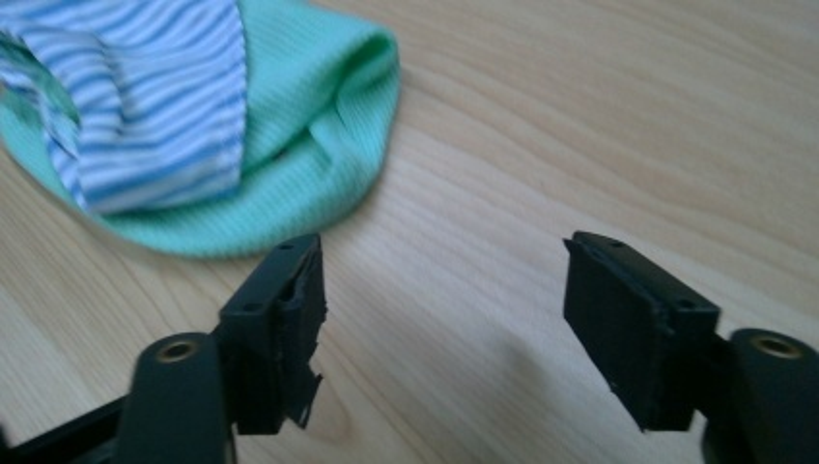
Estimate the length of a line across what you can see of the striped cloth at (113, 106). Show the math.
Actual size ~ 7.4 cm
Opposite edges: (33, 106), (246, 106)
Apparent size = 246 - 33 = 213 px
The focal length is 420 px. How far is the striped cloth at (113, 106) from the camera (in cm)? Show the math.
Distance = focal length * actual size / apparent size = 420 * 7.4 / 213 = 14.6 cm
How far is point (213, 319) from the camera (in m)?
0.129
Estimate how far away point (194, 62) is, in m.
0.161
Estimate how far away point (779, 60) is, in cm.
18.1
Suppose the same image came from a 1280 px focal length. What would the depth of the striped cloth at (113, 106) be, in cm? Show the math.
Distance = focal length * actual size / apparent size = 1280 * 7.4 / 213 = 44.5 cm
